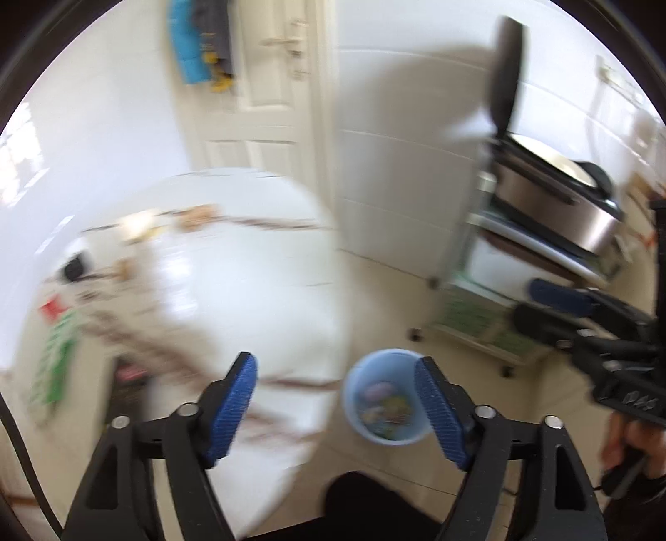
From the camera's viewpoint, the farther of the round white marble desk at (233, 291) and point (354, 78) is point (354, 78).
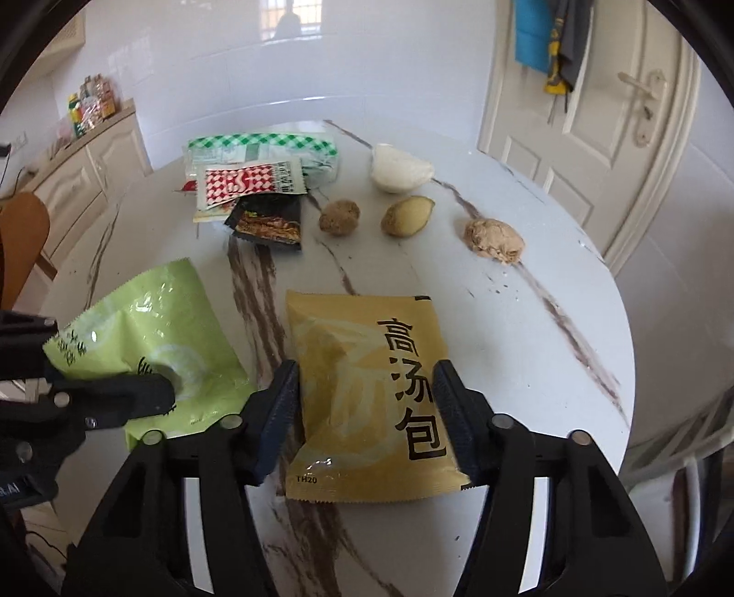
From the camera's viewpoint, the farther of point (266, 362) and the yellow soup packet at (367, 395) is point (266, 362).
